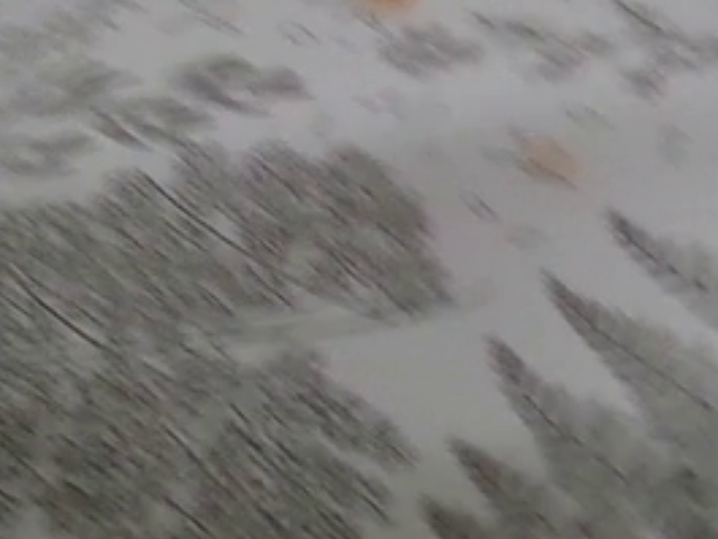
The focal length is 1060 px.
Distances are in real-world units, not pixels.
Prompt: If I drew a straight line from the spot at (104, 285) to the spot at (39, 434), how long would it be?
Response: 33 millimetres.

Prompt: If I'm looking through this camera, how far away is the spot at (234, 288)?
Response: 206 millimetres.

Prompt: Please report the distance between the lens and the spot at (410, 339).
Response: 194 millimetres.

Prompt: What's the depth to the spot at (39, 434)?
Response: 190 millimetres.

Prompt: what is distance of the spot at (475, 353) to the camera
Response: 191 millimetres.

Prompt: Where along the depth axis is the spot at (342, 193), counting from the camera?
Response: 218 millimetres.

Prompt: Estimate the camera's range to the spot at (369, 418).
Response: 185 millimetres.

